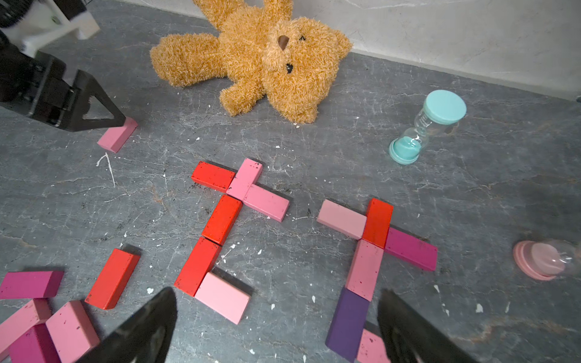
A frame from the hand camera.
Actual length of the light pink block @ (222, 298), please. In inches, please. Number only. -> 2.3
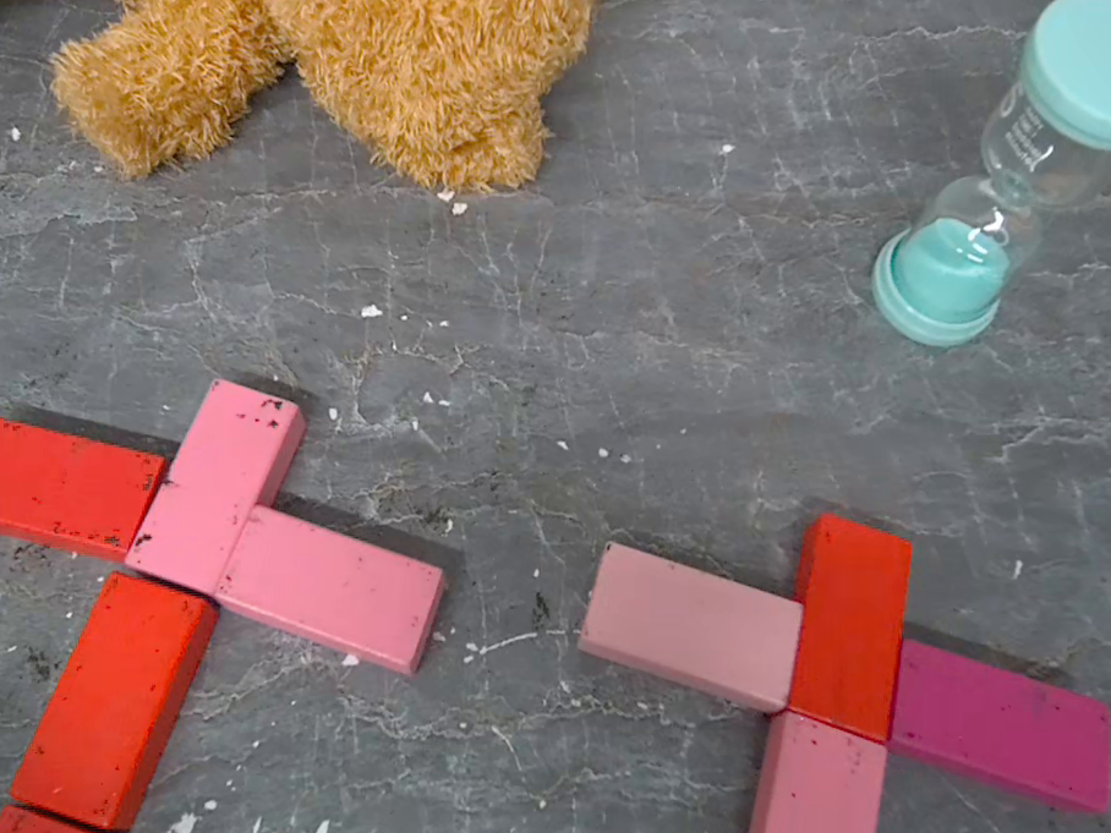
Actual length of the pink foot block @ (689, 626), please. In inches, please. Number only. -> 2.4
